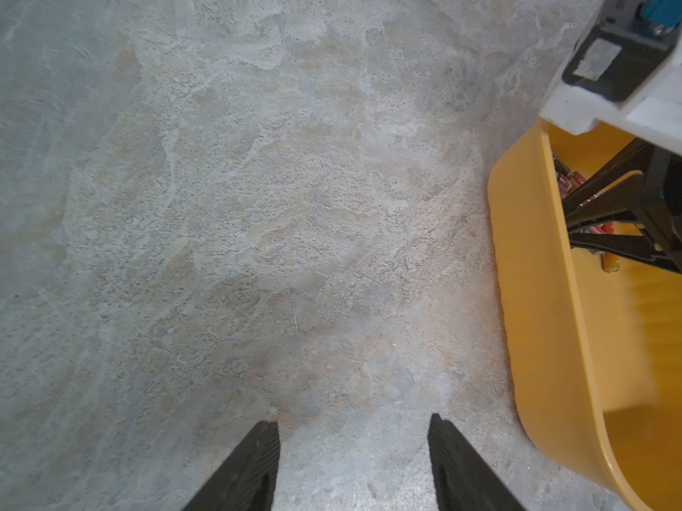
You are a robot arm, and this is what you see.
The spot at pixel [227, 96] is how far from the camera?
It's 7.8in away.
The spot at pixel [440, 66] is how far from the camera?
It's 10.0in away.
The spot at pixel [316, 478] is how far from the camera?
It's 5.9in away.
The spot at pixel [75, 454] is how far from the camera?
It's 5.3in away.
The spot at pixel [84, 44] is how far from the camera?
It's 7.3in away.
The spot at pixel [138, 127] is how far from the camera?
It's 7.1in away.
